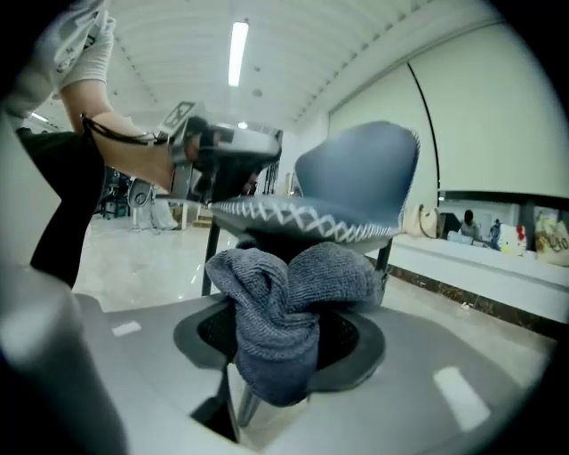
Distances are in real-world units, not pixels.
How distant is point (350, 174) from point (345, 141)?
6.63 inches

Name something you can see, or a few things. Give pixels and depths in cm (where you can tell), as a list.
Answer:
- shiny floor (133, 252)
- bunched grey cloth (292, 285)
- blue chair seat (356, 177): 39.8 cm
- black chair leg (212, 239): 35.0 cm

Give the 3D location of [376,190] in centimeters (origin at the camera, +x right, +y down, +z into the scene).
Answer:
(27.4, -10.0, 33.9)

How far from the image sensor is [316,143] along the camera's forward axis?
2380 millimetres

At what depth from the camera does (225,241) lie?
61.98 inches

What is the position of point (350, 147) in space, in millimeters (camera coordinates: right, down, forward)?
(253, -285, 428)

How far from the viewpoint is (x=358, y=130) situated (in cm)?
41.9

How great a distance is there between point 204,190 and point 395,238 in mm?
1424

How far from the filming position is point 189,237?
1417 mm

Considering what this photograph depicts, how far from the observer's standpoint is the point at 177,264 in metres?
0.761

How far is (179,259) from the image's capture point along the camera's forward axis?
84.9 cm

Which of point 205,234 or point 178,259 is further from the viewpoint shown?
point 205,234

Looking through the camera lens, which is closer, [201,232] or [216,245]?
[216,245]

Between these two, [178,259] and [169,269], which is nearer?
[169,269]

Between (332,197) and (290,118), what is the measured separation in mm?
3827

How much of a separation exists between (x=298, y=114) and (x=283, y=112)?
0.391 m

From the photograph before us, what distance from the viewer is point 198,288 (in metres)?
0.588

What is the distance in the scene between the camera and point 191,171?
0.152 metres
